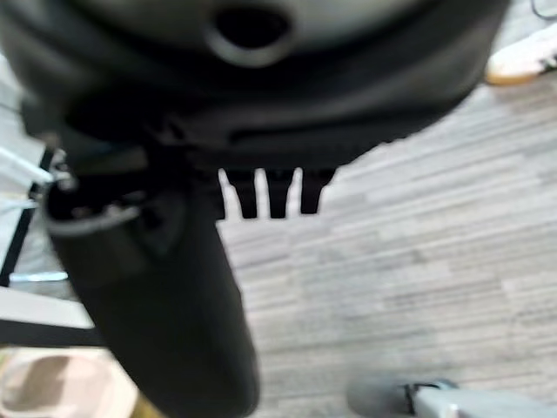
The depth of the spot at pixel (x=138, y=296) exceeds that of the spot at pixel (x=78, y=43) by 0.9 in.
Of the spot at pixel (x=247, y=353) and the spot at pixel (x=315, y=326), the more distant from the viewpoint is the spot at pixel (x=315, y=326).
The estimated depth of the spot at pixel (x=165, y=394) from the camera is 3.2 in.
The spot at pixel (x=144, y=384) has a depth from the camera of 3.1 in.
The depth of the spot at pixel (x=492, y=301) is 18.0 in.
